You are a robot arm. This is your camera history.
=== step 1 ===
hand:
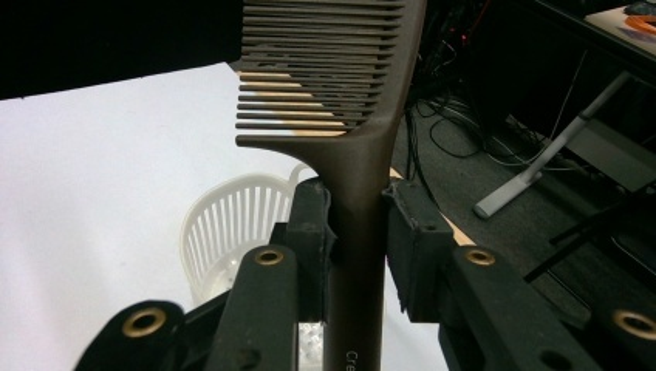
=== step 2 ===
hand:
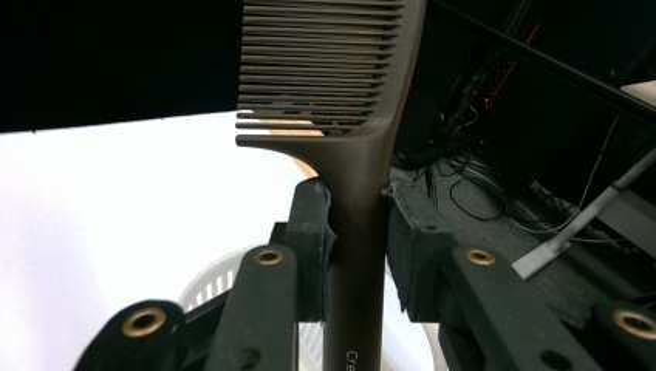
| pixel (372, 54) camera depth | 3.3 inches |
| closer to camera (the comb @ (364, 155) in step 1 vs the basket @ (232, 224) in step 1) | The comb |
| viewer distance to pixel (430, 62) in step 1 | 65.9 inches |
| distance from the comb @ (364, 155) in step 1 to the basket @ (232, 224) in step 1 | 7.7 inches |
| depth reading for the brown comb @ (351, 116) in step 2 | 3.3 inches |
